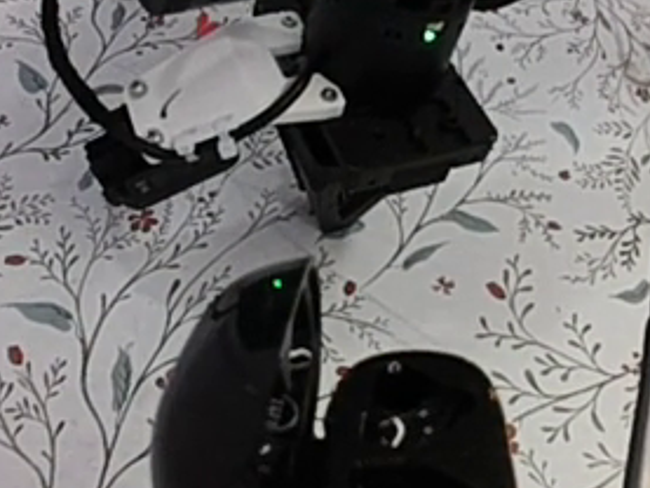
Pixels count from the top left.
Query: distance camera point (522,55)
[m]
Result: About 0.509 m
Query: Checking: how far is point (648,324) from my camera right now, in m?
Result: About 0.378 m
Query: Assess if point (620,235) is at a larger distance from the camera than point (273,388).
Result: Yes
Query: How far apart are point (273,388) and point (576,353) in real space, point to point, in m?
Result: About 0.294 m
